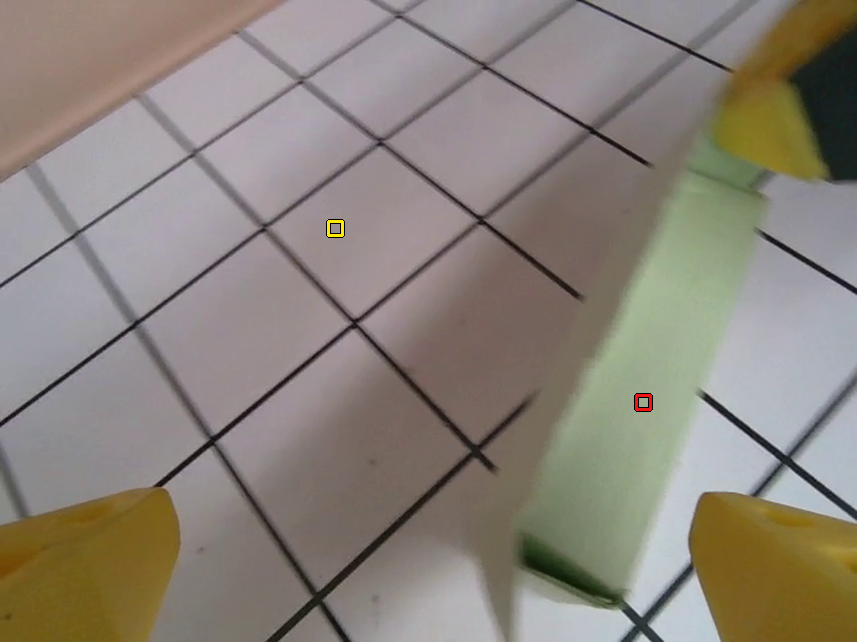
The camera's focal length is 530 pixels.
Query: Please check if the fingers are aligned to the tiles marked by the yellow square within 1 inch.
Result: No.
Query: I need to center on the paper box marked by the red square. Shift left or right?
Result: Right.
